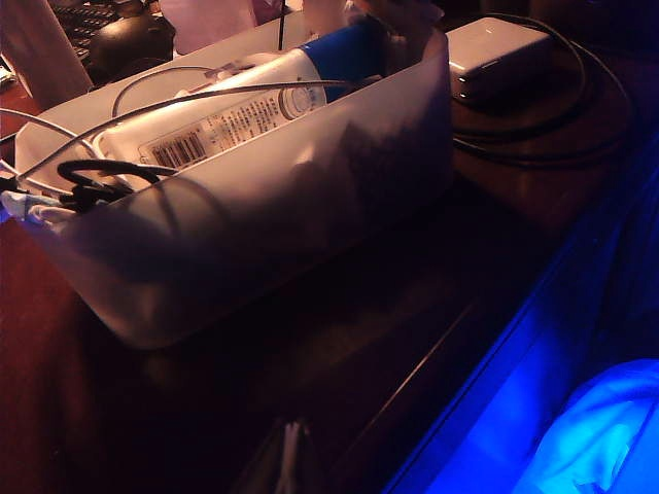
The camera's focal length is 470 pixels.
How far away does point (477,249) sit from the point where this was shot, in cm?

Its depth is about 24.8 centimeters.

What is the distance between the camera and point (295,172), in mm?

It's about 218 millimeters away.

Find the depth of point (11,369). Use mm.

Close to 253 millimeters.

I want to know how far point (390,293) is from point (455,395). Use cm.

Approximately 5.9 centimeters.

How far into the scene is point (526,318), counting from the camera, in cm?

Estimated at 22.7 centimeters.

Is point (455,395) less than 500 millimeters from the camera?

yep

